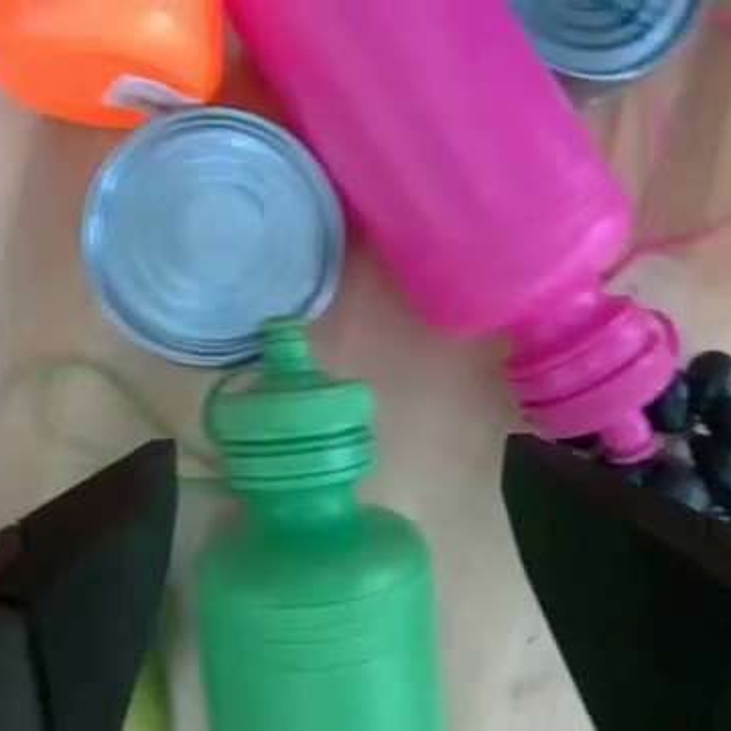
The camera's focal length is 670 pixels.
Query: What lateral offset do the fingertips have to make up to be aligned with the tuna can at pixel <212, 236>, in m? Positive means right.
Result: -0.037
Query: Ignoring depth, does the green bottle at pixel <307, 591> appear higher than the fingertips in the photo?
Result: no
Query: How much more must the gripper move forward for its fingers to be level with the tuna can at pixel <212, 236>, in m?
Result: 0.116
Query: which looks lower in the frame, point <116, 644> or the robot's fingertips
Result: point <116, 644>
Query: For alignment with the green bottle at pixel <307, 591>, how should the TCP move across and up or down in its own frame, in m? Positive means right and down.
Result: -0.007, 0.066
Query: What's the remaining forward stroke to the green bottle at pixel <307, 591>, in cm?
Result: 5.1
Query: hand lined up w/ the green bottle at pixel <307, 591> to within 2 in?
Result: no
